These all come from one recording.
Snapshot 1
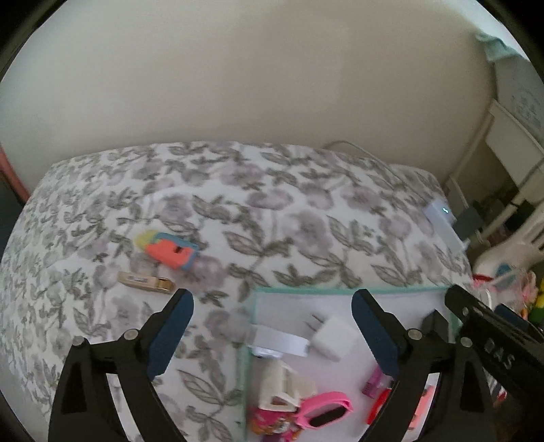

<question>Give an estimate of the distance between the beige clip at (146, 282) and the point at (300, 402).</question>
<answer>About 0.226 m</answer>
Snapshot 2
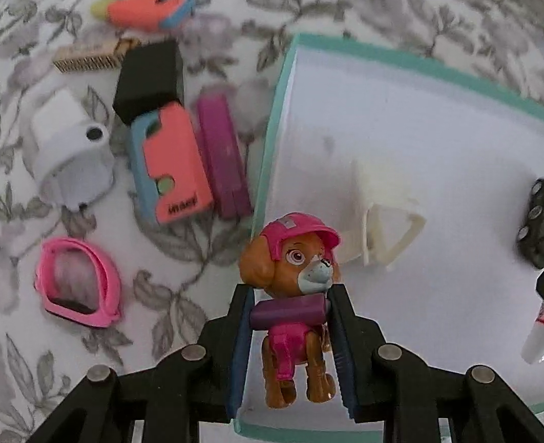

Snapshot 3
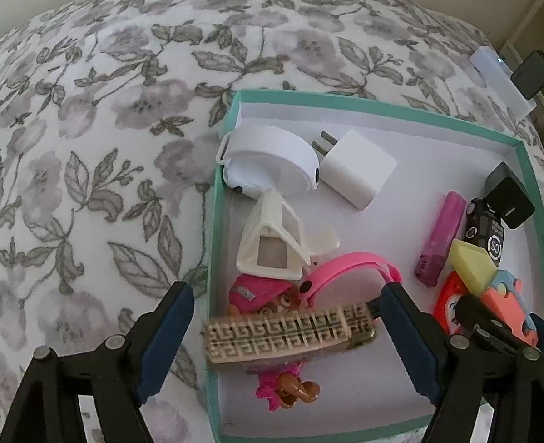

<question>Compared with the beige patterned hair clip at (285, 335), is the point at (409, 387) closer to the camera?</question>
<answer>No</answer>
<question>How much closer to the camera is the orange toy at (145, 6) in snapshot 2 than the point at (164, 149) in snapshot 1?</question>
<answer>0.212 m</answer>
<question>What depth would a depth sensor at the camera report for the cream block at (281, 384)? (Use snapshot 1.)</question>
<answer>About 0.157 m</answer>
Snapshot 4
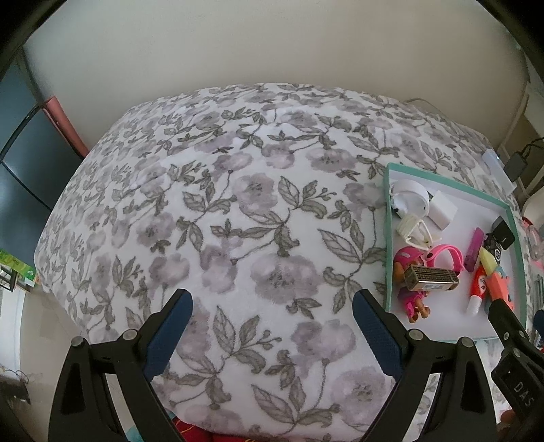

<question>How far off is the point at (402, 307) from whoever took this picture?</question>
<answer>About 0.191 m</answer>
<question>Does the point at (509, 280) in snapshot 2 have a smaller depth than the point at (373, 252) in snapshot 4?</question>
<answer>Yes</answer>
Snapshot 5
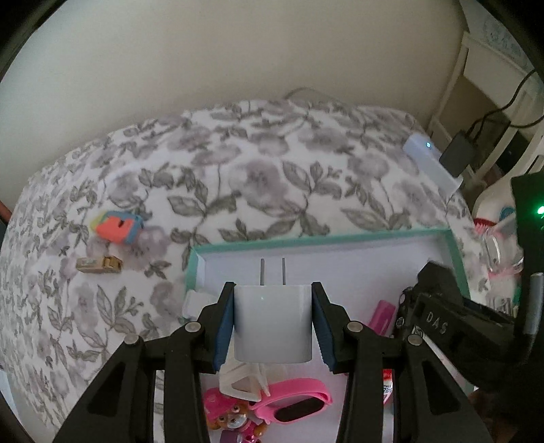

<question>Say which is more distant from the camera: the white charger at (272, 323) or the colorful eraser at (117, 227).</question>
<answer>The colorful eraser</answer>
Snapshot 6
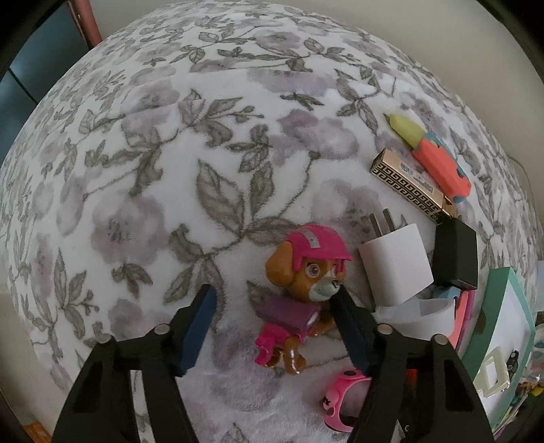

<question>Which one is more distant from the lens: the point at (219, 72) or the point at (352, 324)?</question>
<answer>The point at (219, 72)</answer>
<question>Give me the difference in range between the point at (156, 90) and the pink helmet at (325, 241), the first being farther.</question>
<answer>About 0.048 m</answer>
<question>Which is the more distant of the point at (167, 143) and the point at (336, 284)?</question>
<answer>The point at (167, 143)</answer>
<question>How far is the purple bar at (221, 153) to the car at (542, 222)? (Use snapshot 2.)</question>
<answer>About 0.218 m</answer>
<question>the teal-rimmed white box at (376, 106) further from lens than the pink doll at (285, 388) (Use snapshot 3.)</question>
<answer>Yes</answer>
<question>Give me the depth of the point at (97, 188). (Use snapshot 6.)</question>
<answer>About 0.128 m</answer>
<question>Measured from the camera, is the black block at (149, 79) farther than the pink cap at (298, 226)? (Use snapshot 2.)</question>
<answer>Yes</answer>
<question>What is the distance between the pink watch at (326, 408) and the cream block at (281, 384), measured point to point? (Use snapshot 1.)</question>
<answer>About 0.080 m</answer>
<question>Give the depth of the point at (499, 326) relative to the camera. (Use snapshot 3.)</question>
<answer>About 0.100 m</answer>
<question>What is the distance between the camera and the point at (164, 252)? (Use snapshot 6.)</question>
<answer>About 0.122 m</answer>
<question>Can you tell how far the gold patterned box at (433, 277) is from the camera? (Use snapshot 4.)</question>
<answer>About 0.154 m</answer>
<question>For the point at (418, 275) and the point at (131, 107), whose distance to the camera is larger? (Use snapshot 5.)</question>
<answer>The point at (131, 107)</answer>
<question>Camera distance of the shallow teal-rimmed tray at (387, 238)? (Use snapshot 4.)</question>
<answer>About 0.222 m</answer>
